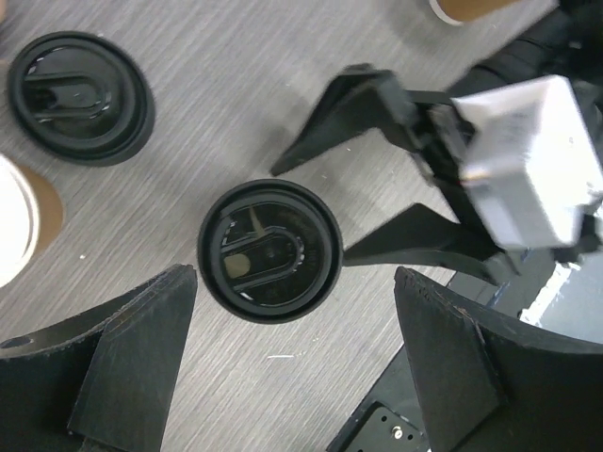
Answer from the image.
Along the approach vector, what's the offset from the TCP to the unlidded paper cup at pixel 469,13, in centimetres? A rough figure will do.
28 centimetres
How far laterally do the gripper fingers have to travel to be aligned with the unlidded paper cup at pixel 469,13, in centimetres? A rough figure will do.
16 centimetres to the right
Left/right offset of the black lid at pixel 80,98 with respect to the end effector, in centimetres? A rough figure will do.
14 centimetres to the left
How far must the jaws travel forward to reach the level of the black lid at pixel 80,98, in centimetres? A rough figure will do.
14 centimetres
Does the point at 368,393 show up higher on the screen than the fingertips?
no
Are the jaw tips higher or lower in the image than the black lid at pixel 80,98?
lower
